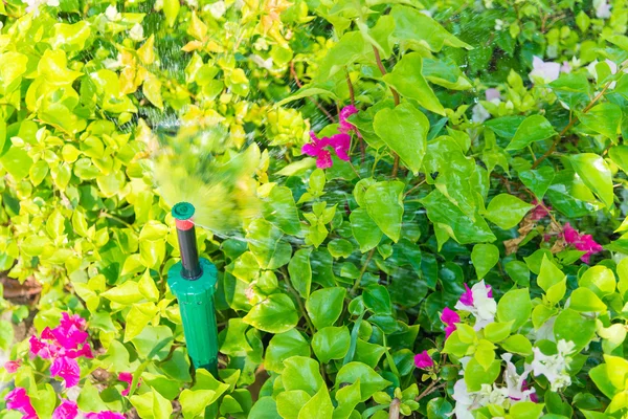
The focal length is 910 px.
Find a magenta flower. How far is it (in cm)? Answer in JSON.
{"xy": [324, 147], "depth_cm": 99.9}
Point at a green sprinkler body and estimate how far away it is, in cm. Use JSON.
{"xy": [195, 292], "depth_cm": 90.4}
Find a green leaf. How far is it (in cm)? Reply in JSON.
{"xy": [422, 30], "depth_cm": 78.7}
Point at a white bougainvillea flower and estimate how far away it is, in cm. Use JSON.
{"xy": [554, 365], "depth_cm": 80.1}
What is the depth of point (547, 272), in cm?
85.8
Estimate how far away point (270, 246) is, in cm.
100.6
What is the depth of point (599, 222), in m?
1.18
